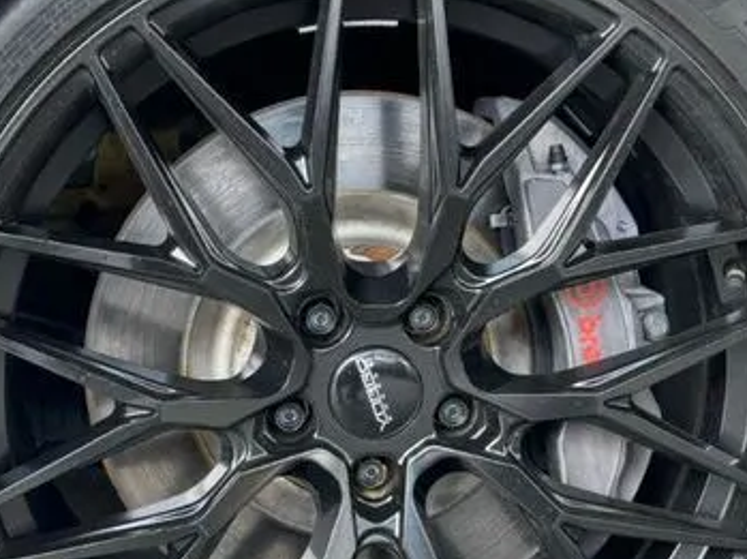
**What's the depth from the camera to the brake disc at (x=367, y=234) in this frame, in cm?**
116.7

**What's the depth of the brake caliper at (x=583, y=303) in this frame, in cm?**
117.0

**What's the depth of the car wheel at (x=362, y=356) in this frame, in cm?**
108.0

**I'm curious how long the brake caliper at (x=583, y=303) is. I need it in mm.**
269

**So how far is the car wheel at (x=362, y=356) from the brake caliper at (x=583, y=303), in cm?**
17.5

